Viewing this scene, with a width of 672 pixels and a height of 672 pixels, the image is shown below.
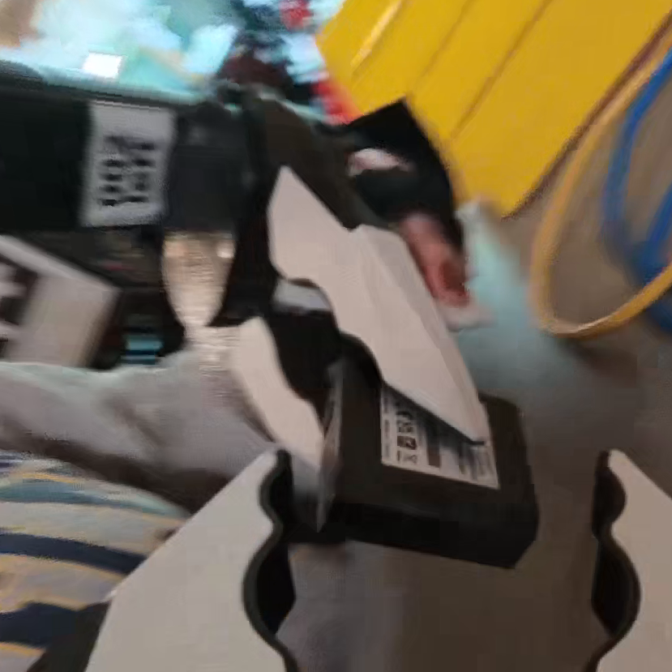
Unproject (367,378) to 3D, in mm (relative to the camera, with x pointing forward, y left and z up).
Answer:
(166, -9, -12)

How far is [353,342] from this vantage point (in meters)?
0.176

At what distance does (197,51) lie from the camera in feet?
18.852

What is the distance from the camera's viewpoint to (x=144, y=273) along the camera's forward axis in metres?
1.213

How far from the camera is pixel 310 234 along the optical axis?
0.645 feet

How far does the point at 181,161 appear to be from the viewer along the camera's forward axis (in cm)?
26.4

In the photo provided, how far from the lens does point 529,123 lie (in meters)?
0.336

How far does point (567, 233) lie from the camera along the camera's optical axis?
1.001 feet

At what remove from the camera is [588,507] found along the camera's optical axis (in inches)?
7.79

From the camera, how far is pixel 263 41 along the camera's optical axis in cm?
471.7

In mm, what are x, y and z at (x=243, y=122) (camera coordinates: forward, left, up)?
(226, 24, 58)
